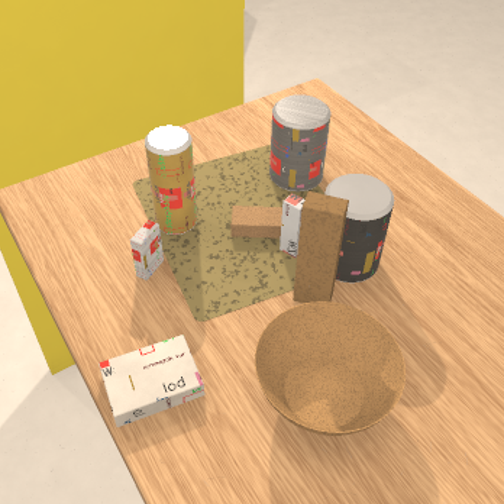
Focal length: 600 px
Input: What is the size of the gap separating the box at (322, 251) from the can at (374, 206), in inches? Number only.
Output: 0.7
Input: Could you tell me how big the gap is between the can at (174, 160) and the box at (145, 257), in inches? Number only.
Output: 1.4
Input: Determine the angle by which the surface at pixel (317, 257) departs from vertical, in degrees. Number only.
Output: 0
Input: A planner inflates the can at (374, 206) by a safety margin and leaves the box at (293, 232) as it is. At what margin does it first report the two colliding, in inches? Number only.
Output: 0.7
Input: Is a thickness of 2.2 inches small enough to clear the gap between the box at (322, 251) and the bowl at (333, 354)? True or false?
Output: false
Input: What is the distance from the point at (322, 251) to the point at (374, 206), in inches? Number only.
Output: 3.0
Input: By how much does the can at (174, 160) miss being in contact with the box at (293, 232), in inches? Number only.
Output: 4.4
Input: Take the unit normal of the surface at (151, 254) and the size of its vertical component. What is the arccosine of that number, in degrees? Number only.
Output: 90
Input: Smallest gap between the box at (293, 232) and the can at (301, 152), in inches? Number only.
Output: 3.5
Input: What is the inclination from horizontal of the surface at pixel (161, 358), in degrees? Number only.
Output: 0
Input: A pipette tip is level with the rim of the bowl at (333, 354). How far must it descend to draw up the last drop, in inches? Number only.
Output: 2.1
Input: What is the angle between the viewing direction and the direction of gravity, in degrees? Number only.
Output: 42
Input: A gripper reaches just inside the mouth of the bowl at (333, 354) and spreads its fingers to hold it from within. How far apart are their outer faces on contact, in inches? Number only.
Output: 5.4
